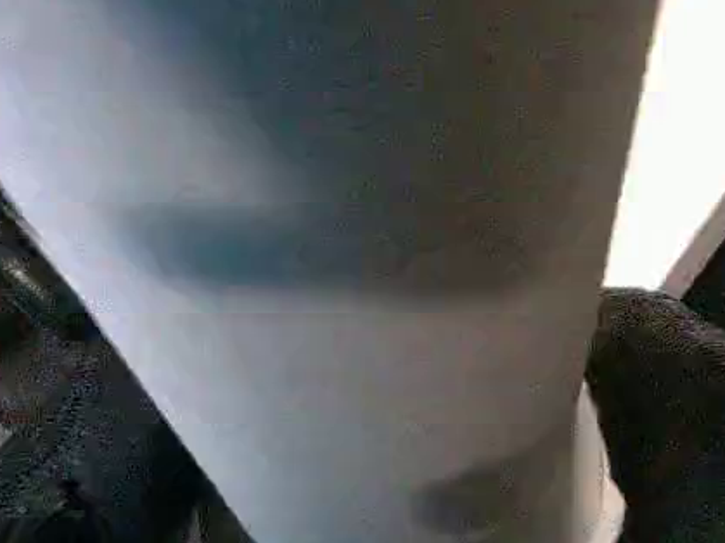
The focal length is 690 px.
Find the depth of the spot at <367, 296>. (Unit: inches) I'd say 1.9 inches.
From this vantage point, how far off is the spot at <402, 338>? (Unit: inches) Depth: 2.0 inches.
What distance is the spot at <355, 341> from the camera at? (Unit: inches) About 2.0 inches from the camera.
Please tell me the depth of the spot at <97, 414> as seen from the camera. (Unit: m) 0.073 meters from the camera.
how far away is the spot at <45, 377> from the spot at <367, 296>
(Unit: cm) Roughly 17.6 centimeters in a straight line.
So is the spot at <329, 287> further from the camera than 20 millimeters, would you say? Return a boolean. true
